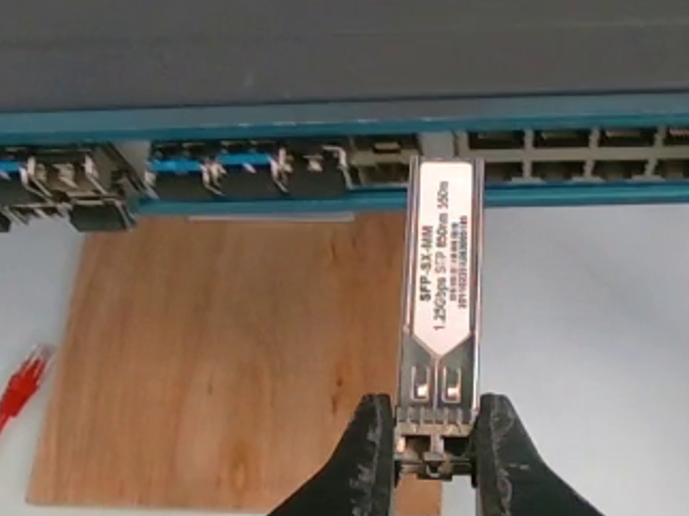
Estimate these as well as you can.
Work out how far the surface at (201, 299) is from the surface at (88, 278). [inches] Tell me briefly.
About 2.8 in, straight-line.
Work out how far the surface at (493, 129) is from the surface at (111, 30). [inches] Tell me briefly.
About 3.3 in, straight-line.
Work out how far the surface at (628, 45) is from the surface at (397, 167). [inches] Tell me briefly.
About 2.3 in, straight-line.
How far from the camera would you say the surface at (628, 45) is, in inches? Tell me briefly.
It's roughly 6.5 in from the lens.
